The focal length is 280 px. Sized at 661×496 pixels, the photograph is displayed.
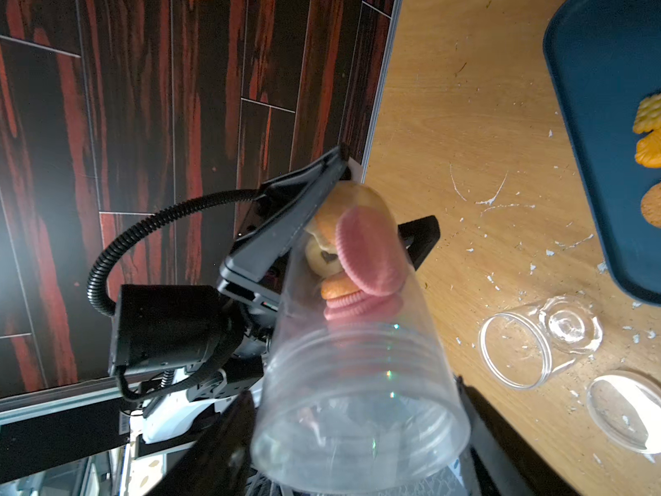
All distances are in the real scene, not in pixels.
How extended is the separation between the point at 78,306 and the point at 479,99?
786mm

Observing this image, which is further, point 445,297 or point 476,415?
point 445,297

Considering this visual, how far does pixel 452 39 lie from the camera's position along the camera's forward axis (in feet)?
1.38

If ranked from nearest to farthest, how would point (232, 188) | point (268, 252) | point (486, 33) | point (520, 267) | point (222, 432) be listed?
point (222, 432) → point (268, 252) → point (520, 267) → point (486, 33) → point (232, 188)

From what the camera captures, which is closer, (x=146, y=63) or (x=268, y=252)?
(x=268, y=252)

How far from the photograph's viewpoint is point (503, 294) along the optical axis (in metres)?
0.36

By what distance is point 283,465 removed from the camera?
7.9cm

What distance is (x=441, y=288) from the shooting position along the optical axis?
1.477 feet

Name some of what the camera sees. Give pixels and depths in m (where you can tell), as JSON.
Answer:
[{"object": "empty clear jar", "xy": [536, 340]}, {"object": "tray", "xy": [637, 51], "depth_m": 0.237}]

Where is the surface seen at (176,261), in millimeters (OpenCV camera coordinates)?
(-323, 27, 614)

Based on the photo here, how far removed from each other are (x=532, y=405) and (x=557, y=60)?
0.38 metres

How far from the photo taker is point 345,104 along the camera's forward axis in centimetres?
64.2

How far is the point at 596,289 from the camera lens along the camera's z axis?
0.27 metres

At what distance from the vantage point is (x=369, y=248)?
0.373 ft

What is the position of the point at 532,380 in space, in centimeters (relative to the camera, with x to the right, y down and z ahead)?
(25.3, 15.5, 33.0)

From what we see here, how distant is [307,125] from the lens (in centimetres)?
62.7

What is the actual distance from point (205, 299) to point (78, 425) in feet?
2.50

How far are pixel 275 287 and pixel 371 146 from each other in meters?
0.53
